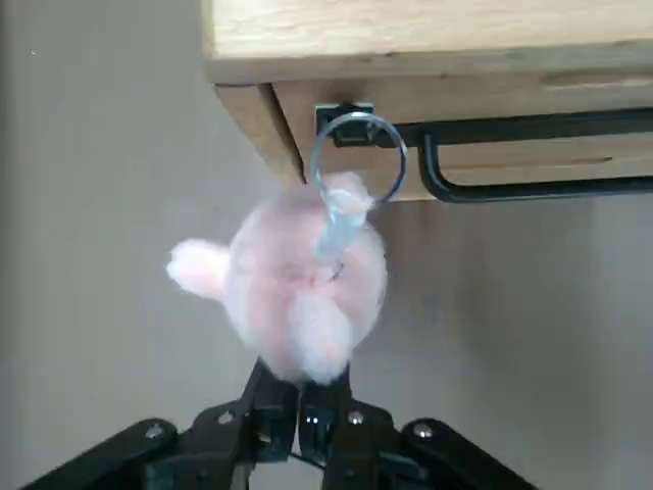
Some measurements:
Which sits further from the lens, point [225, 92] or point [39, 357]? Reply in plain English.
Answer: Between point [225, 92] and point [39, 357], the one that lies farther from the camera is point [39, 357].
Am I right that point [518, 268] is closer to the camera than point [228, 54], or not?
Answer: no
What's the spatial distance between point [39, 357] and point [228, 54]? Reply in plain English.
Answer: Point [228, 54] lies at a distance from point [39, 357] of about 47 cm.
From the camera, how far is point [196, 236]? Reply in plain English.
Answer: From the viewpoint of this photo, point [196, 236] is 43 cm away.
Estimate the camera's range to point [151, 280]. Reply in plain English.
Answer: The camera's distance to point [151, 280] comes out to 43 cm.
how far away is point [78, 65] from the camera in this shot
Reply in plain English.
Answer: Point [78, 65] is at a depth of 44 cm.
